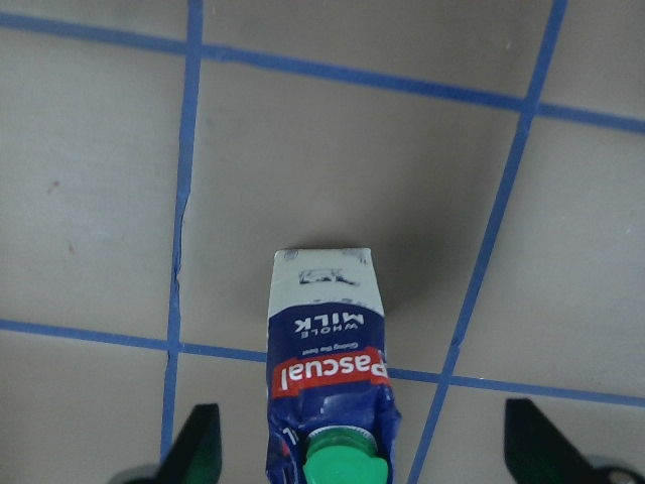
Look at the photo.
Please report the distance between the lens and the point at column 37, row 213. Roughly is fine. Tell me briefly.
Answer:
About 35 centimetres.
depth of the point at column 171, row 360 relative to the point at column 371, row 314, how much more
Roughly is fine. Answer in a sentence.
Answer:
That's about 15 centimetres.
Quick one: the point at column 295, row 321 or the point at column 542, row 238, which is farther out from the camera? Tell me briefly.
Answer:
The point at column 542, row 238.
Let me check the distance from the point at column 171, row 360 to the point at column 542, row 238. Roughly is fine. Tell me briefly.
Answer:
Somewhere around 32 centimetres.
I'd like the distance from the camera to the point at column 342, row 170. Roughly is fine. Answer in a sentence.
Answer:
I'd estimate 35 centimetres.
Quick one: depth of the point at column 515, row 348? Roughly is fine. Tell me briefly.
Answer:
41 centimetres or so.
